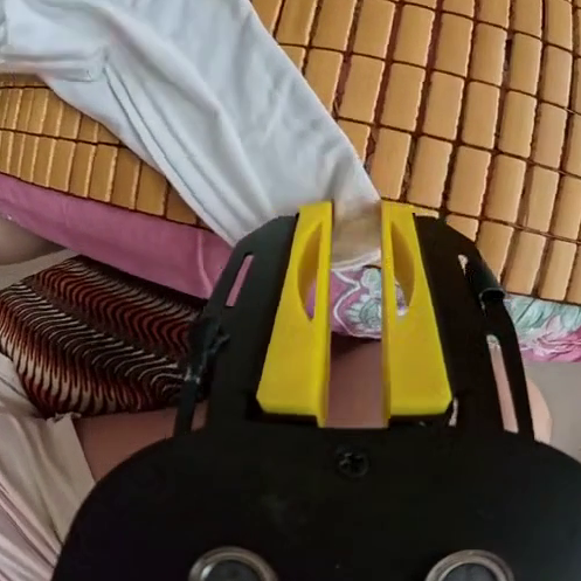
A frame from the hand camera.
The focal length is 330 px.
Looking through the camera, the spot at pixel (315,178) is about 16.3 centimetres away.
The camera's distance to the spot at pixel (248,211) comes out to 18.1 centimetres.
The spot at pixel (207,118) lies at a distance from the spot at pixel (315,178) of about 7.3 centimetres.
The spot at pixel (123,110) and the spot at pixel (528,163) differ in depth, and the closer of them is the spot at pixel (528,163).
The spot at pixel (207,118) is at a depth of 16.8 centimetres.
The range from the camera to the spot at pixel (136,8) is 15.7 centimetres.
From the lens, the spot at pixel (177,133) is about 17.5 centimetres away.
